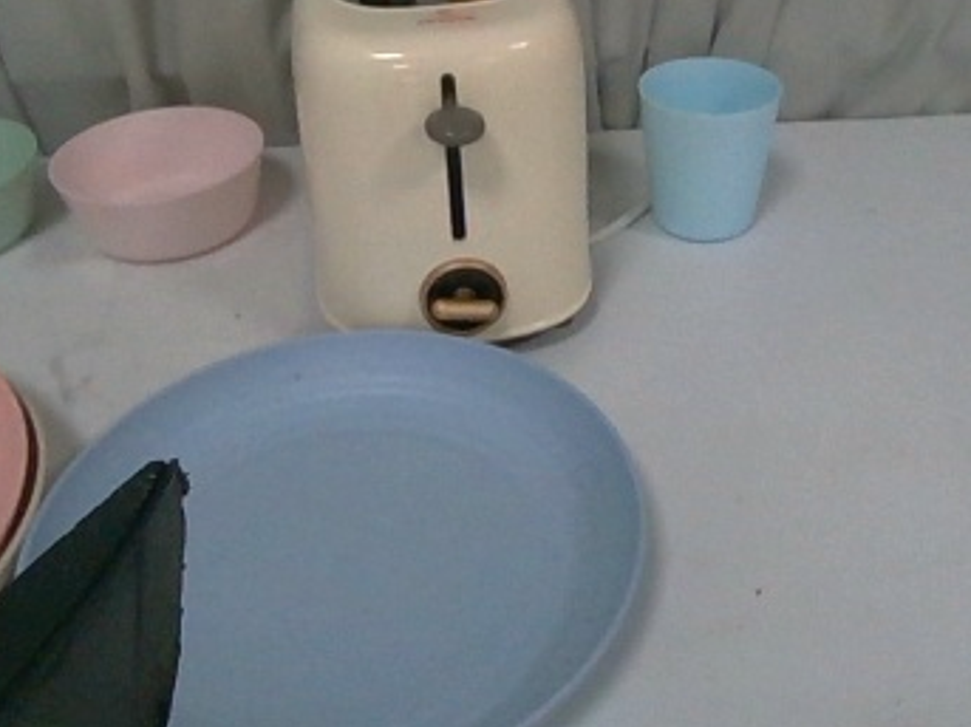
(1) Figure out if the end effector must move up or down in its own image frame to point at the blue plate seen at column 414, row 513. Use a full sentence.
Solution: In the wrist camera frame, the gripper points at the blue plate seen at column 414, row 513 by going down.
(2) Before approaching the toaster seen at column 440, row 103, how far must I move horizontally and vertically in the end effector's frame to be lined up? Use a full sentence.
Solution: Aligning the claw with the toaster seen at column 440, row 103 in the tool frame takes 38mm to the left and 128mm down.
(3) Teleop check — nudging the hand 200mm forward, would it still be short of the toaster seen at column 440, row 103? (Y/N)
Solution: Y.
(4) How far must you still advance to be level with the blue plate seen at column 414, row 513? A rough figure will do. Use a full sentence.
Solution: Only counting the approach direction, the blue plate seen at column 414, row 513 is forward of the fingertip plane by 255mm.
